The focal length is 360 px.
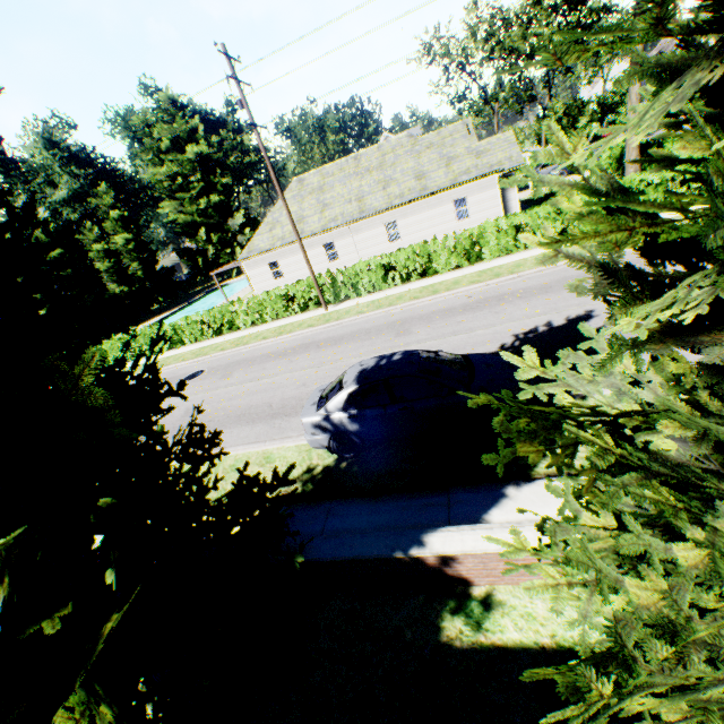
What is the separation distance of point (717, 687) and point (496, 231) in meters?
18.6

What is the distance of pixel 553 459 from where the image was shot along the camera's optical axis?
263 centimetres

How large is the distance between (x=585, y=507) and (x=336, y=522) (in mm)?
4038

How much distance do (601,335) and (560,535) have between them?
1.69 meters

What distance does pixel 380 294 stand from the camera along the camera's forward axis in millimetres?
18953

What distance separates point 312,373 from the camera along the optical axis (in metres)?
12.9

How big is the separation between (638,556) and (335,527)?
4723mm

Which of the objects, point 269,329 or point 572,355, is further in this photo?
point 269,329

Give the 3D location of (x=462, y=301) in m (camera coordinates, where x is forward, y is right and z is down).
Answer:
(14.45, 4.00, -2.42)

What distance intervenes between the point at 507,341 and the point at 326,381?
5726 millimetres

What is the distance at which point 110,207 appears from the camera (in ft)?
156

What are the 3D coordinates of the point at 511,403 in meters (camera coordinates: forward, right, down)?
(2.41, 1.00, 0.27)

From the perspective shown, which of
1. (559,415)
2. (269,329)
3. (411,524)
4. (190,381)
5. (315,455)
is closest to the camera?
(559,415)

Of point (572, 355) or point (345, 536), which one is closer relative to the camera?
point (572, 355)

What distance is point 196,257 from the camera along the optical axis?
55.2m

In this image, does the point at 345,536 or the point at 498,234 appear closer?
the point at 345,536

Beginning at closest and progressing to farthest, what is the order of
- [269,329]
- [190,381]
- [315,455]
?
[315,455] < [190,381] < [269,329]

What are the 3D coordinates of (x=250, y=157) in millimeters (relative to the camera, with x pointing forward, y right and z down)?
(54031, -16631, -30477)

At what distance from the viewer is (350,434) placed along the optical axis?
7609 millimetres

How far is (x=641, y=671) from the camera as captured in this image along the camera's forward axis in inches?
63.9

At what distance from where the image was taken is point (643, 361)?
1.70 meters

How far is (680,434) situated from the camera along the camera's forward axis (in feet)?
8.21

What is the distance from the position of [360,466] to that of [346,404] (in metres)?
1.34
